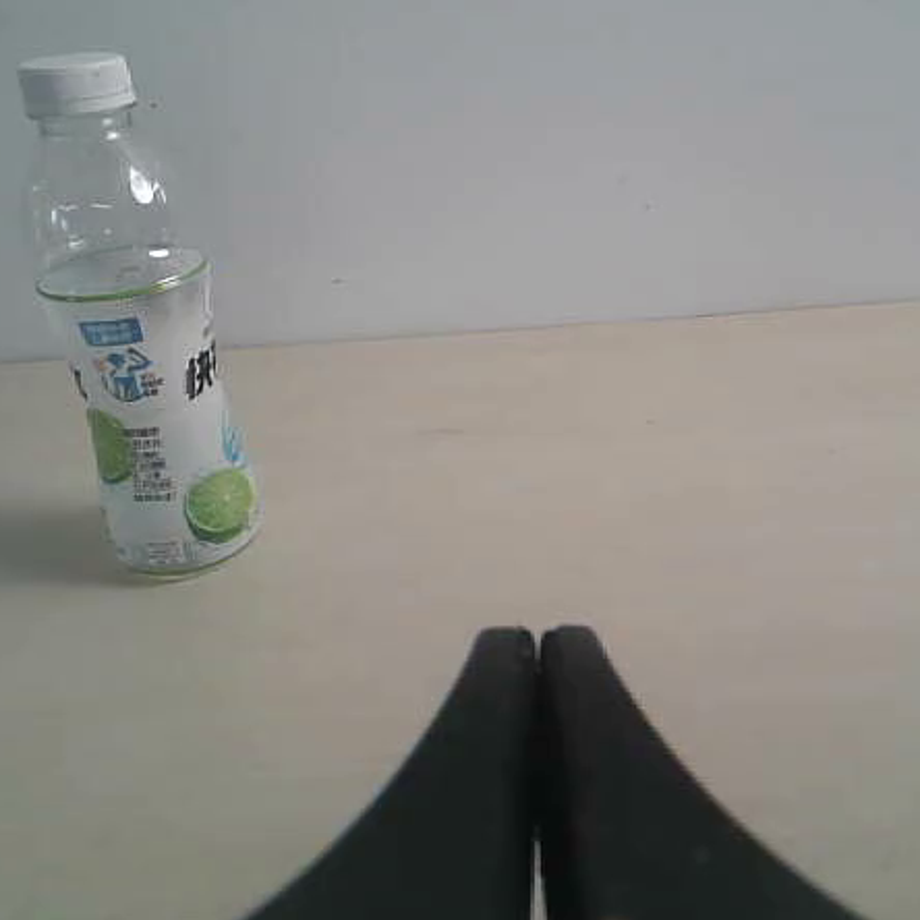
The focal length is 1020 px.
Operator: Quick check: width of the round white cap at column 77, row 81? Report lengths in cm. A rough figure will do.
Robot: Around 2 centimeters across.
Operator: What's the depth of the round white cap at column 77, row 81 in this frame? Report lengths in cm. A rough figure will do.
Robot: 37 centimeters, roughly.
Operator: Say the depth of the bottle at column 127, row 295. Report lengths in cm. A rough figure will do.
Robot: Close to 39 centimeters.
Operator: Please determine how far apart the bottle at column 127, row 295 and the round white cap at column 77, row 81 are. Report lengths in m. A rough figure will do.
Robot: My estimate is 0.08 meters.
